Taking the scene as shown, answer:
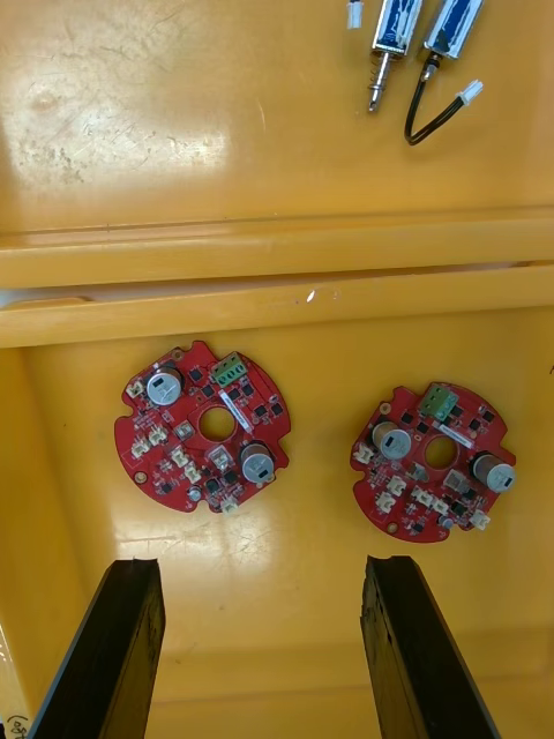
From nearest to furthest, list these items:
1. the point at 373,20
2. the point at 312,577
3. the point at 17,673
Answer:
the point at 373,20 → the point at 17,673 → the point at 312,577

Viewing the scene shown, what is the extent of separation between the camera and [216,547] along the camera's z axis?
0.272 metres

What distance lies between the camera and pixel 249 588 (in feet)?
0.923

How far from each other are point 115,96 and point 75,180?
0.042 metres

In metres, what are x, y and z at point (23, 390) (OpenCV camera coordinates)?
(-0.125, 0.017, 0.232)

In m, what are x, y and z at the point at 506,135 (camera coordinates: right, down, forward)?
(0.113, -0.104, 0.210)

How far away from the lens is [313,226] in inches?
8.44

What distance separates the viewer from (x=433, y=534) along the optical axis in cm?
25.4

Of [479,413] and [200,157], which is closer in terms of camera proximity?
[200,157]

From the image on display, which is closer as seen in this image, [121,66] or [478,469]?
[121,66]

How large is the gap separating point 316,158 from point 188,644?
0.993 ft

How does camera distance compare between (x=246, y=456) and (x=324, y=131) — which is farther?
(x=246, y=456)

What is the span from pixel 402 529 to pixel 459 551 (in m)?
0.053

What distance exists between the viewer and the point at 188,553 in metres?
0.273

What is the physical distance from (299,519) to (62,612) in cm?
14.7

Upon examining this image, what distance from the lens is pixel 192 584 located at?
0.919 feet

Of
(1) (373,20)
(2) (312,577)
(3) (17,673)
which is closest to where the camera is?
(1) (373,20)

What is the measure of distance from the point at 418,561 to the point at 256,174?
0.789 ft

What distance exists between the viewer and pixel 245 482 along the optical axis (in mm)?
247

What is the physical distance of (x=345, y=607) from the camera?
287mm

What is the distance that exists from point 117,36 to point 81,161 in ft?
0.182

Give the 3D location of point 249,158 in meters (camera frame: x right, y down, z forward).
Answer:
(-0.008, -0.094, 0.213)

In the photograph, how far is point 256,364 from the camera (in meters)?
0.239
